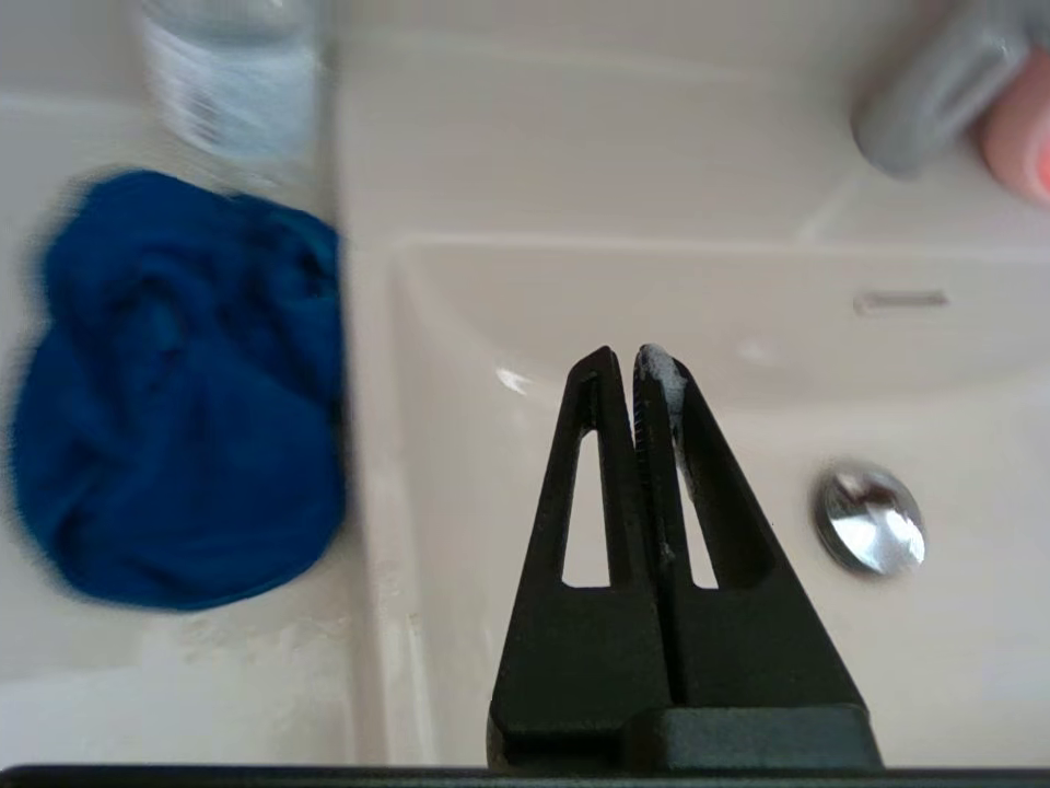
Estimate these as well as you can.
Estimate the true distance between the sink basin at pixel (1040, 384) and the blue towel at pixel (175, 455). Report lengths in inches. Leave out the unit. 20.7
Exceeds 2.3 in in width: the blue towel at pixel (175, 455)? Yes.
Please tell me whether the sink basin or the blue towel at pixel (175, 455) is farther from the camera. sink basin
